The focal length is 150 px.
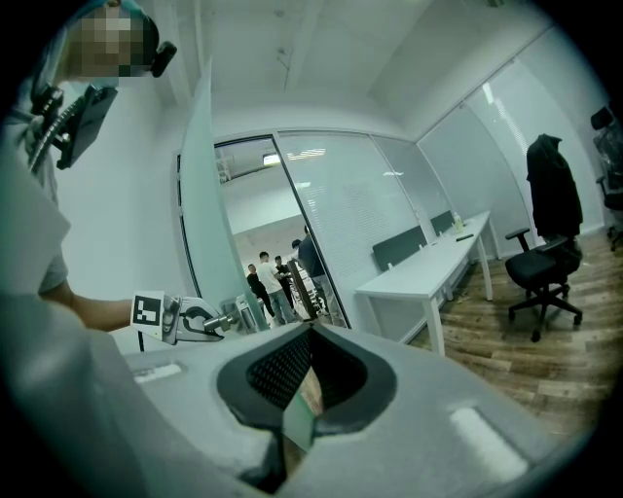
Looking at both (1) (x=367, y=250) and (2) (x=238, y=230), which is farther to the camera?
(2) (x=238, y=230)

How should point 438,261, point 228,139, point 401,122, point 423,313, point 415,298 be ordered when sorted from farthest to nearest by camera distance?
point 401,122, point 423,313, point 228,139, point 438,261, point 415,298

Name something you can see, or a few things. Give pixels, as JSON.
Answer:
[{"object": "door", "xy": [210, 225]}]

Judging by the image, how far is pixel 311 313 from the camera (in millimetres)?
2602

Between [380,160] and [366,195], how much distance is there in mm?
622

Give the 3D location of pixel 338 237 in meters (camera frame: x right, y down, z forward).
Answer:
(0.178, -0.083, 1.101)

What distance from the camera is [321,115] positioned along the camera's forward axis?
1349 millimetres

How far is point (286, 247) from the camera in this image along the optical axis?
3.004m

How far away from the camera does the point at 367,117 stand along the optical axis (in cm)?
162.1

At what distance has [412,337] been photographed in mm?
1111

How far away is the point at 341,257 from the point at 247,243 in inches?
91.74

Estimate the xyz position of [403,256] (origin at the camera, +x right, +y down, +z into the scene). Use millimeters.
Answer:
(802, 68, 1214)

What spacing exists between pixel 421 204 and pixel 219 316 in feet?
6.808

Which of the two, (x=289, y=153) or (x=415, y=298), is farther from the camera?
(x=289, y=153)

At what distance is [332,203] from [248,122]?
1.140m

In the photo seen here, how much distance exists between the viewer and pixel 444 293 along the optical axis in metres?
1.374

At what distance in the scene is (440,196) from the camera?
1738mm

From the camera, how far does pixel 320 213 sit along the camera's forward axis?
1.097 m
